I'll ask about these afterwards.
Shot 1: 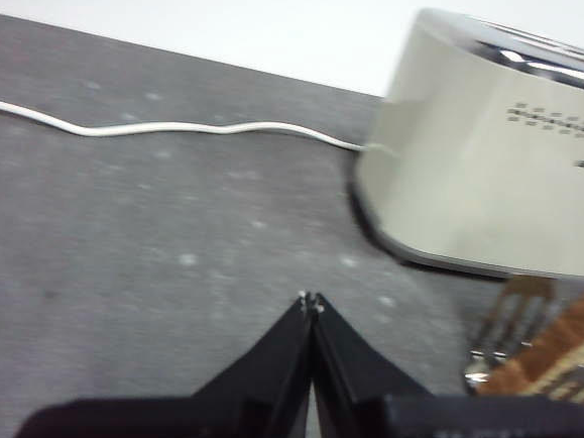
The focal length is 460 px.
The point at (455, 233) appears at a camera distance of 34.7 cm.
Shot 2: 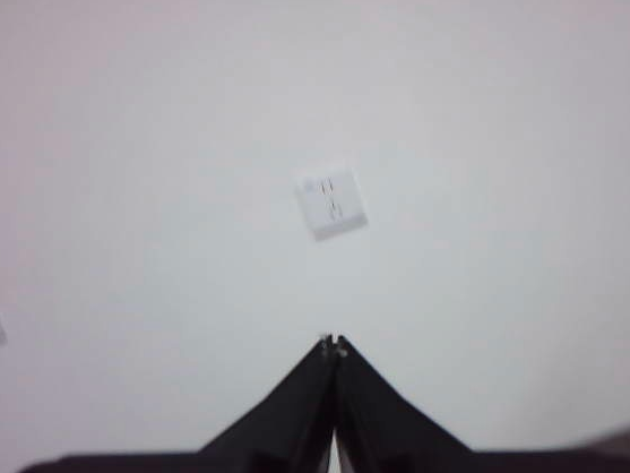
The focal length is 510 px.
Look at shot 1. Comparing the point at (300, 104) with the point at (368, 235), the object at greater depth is the point at (300, 104).
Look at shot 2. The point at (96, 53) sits 71.3 cm from the camera.
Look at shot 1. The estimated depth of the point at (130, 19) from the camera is 65.2 cm.
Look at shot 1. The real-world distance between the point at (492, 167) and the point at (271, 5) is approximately 48.2 cm.
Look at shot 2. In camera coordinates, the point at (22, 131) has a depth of 71.3 cm.
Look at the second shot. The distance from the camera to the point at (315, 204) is 74.0 cm.
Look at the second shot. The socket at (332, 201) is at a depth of 74.1 cm.
